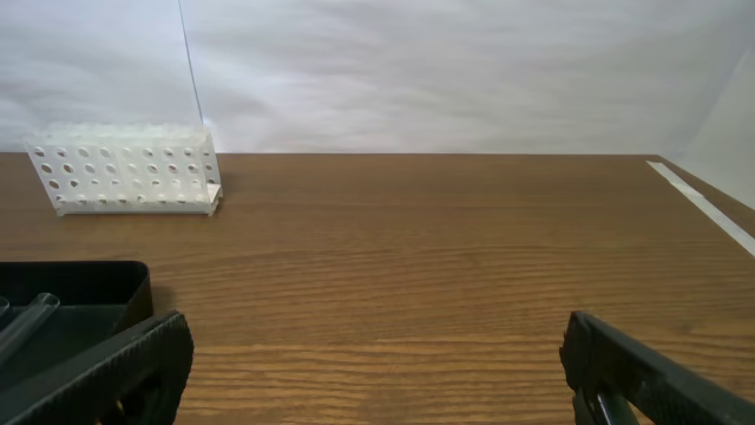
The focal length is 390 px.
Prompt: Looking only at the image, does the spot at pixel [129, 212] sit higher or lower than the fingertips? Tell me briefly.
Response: In the image, the spot at pixel [129, 212] appears higher than the fingertips.

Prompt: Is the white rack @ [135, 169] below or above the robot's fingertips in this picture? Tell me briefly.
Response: The white rack @ [135, 169] appears above the robot's fingertips in the picture.

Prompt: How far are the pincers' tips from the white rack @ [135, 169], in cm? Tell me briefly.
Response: I estimate 43.3 cm.

